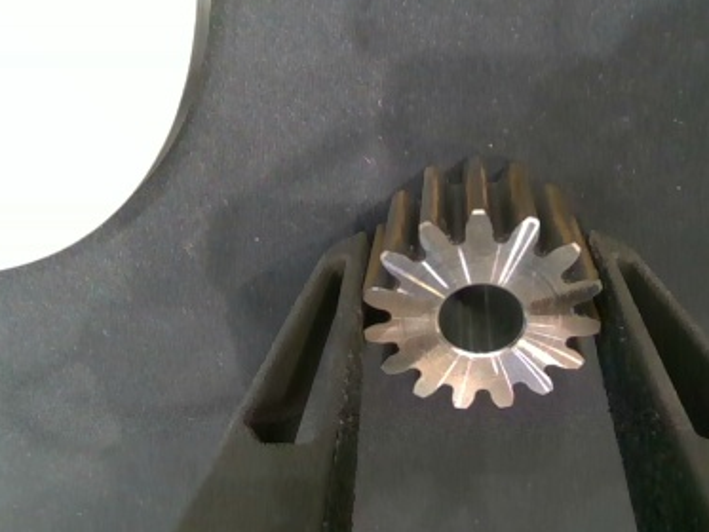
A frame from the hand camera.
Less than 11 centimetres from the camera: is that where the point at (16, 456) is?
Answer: no
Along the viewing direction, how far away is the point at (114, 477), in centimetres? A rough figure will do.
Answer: 18 centimetres
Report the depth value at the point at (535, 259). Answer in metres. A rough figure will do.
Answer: 0.10 metres
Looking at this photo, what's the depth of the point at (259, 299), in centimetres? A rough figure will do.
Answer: 14 centimetres
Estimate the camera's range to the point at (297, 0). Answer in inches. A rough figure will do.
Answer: 4 inches
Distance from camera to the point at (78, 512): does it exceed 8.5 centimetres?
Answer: yes
